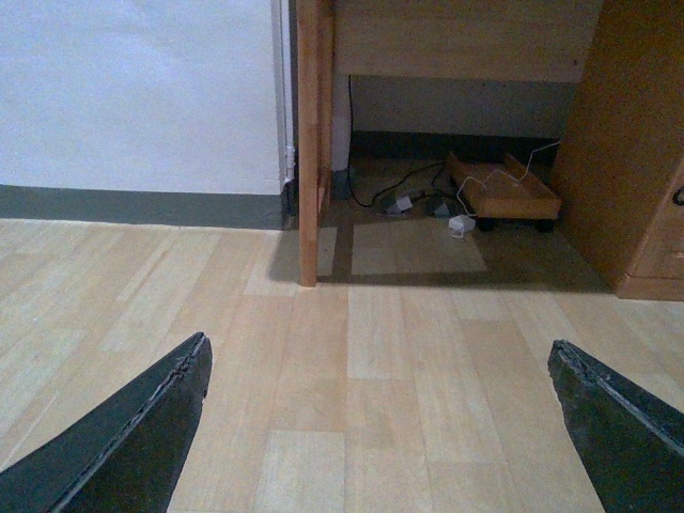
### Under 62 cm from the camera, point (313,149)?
No.

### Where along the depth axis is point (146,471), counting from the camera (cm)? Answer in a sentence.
From the viewpoint of this photo, point (146,471) is 7.5 cm away.

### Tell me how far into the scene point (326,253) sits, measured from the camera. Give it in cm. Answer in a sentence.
From where the picture was taken, point (326,253) is about 116.7 cm away.

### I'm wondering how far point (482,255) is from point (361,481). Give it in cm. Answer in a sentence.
The segment joining point (361,481) and point (482,255) has a length of 74.8 cm.

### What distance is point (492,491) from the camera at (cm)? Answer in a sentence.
Point (492,491) has a depth from the camera of 59.8 cm.

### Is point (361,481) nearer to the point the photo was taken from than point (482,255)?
Yes.

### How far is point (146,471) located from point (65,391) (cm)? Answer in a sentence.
The real-world distance between point (146,471) and point (65,391) is approximately 81.0 cm.

